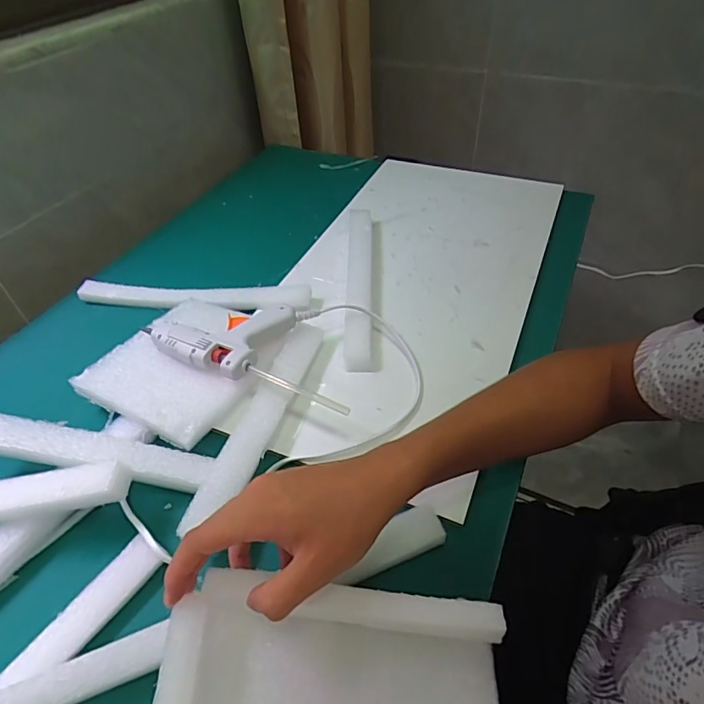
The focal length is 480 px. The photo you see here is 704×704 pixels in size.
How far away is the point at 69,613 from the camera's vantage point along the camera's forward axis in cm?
34.6

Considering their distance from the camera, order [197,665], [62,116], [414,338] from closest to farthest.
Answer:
[197,665], [414,338], [62,116]

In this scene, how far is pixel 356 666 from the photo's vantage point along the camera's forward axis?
29.5 centimetres

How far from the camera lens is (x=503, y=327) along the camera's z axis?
53.9 centimetres

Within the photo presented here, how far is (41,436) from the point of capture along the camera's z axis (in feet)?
1.323

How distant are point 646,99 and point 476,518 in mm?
952

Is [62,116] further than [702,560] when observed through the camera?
Yes

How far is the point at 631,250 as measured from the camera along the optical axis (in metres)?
1.212

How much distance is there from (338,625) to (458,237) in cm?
51.4

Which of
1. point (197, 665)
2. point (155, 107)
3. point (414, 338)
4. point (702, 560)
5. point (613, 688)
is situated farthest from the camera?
point (155, 107)

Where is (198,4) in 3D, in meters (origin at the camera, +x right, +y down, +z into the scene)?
(-0.300, -0.678, 0.929)

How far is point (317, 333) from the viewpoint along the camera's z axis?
1.734 feet

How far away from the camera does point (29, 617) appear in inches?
14.51

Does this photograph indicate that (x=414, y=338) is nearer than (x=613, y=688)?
No

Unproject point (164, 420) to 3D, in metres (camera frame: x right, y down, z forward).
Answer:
(-0.168, 0.062, 0.426)

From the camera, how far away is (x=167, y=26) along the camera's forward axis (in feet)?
2.897

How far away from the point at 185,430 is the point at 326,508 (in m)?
0.195

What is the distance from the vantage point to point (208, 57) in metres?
0.968

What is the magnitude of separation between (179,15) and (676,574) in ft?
3.709

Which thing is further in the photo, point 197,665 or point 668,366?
point 668,366

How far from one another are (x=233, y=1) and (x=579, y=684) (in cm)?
121.5

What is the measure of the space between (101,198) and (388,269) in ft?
1.733

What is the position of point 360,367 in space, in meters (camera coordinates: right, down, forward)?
(0.009, 0.017, 0.504)
